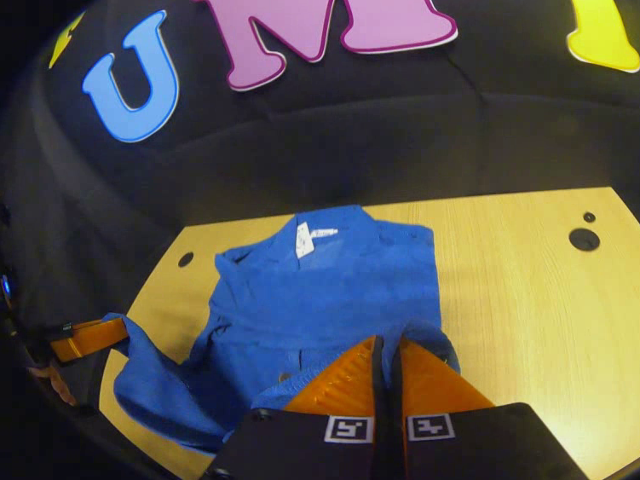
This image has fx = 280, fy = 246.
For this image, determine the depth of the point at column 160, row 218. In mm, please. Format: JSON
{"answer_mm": 779}
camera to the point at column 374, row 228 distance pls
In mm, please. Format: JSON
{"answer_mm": 470}
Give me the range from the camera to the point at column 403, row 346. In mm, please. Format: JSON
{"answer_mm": 121}
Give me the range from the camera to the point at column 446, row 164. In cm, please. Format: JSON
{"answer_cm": 40.6}
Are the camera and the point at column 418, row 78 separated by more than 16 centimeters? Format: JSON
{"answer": true}
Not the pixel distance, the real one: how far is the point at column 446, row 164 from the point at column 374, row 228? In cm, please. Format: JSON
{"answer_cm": 17.9}
